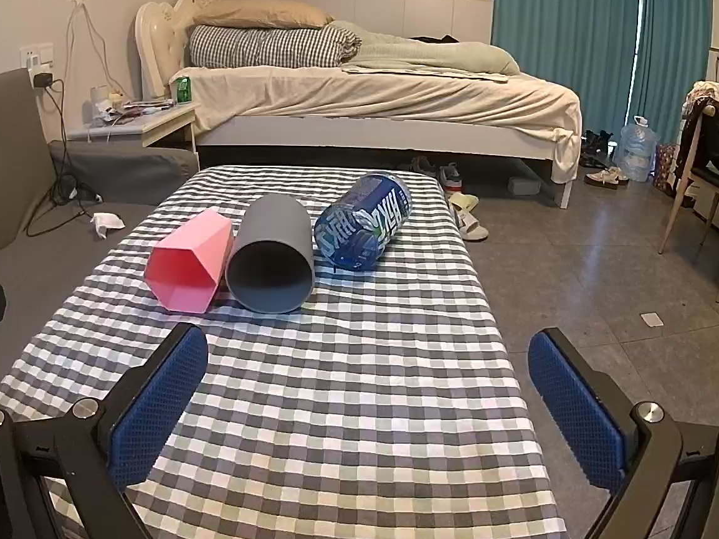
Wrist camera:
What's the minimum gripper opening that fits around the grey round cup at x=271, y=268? 2.5 inches
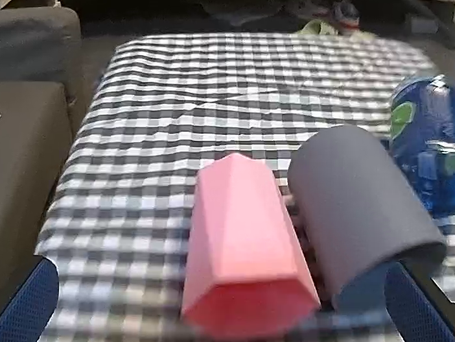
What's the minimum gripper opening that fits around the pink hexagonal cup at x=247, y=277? 2.3 inches
